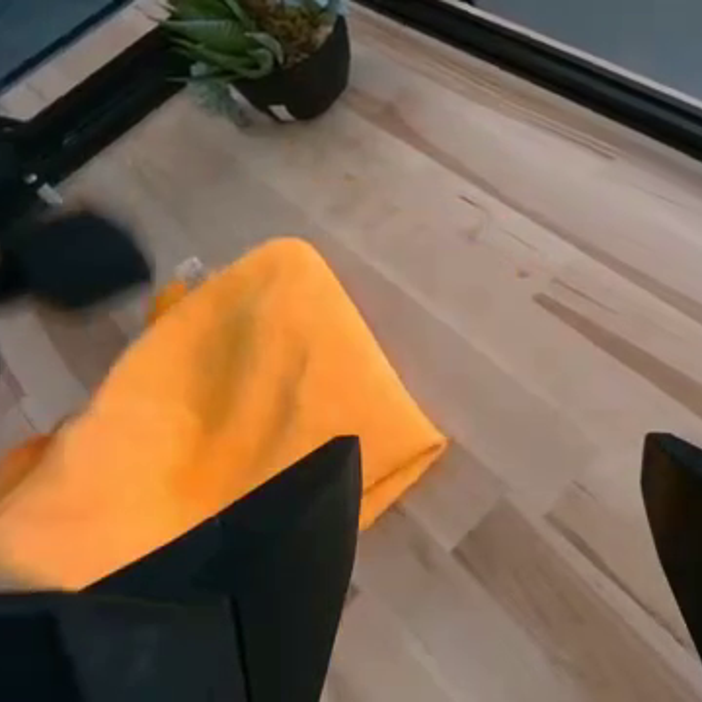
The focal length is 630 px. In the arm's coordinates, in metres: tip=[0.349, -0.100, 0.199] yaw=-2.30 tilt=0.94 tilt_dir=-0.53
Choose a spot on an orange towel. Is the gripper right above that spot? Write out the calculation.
Orange towel: pixel (256, 373)
Spot straight below the gripper: (592, 635)
Gap right in the picture ≈ -0.131 m
Gap up in the picture ≈ 0.100 m
Picture right, in the arm's axes = (cos(yaw), sin(yaw)) = (cos(-2.30), sin(-2.30)) = (-0.666, -0.746)
Picture up, in the arm's axes = (-sin(yaw), cos(yaw)) = (0.746, -0.666)
Move = gap right · picture right + gap up · picture up = -0.131 · (-0.666, -0.746) + 0.100 · (0.746, -0.666) = (0.162, 0.031) m
New position = tip + move = (0.349, -0.100) + (0.162, 0.031) = (0.511, -0.069) m
Length of the move = √(0.162² + 0.031²) = 0.165 m
Lined up (within 0.02 m)? 0.165 ≥ 0.02, so no
